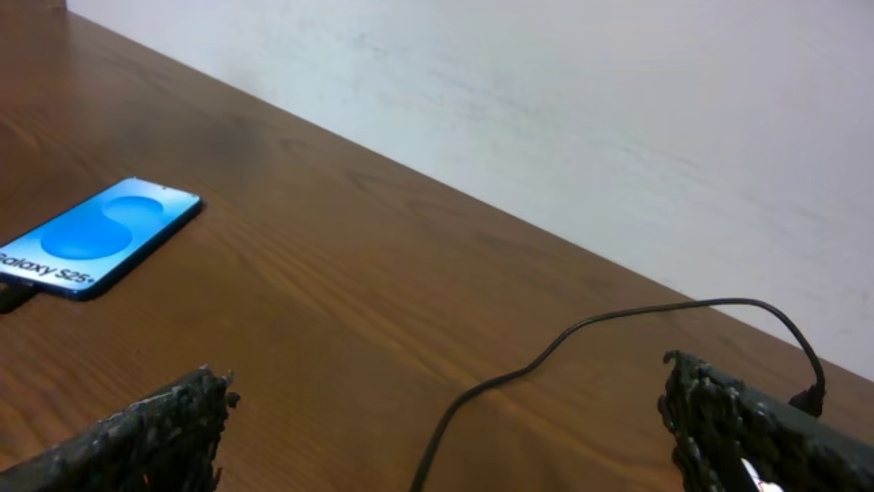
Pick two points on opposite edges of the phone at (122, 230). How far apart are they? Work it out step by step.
Physical span ≈ 15.2 cm
Opposite edges: (25, 284), (191, 193)
Span in pixels = √((191 − 25)² + (284 − 193)²) = 189 px
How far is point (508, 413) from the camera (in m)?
0.318
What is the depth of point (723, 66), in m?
0.476
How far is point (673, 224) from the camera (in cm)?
55.7
